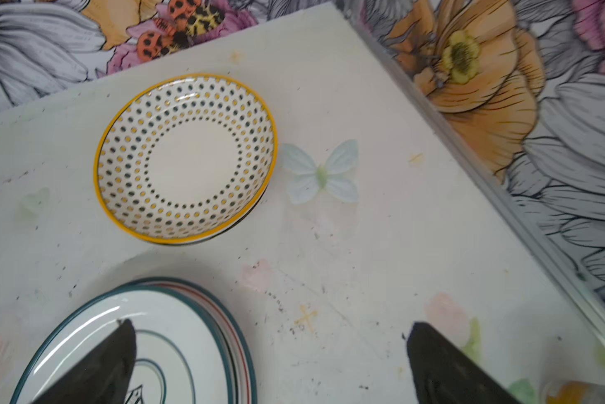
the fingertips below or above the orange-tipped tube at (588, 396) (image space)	Above.
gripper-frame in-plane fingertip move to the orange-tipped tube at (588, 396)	Right: 25 centimetres, down: 15 centimetres.
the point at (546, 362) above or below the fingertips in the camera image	Below.
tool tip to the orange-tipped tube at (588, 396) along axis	6 centimetres.
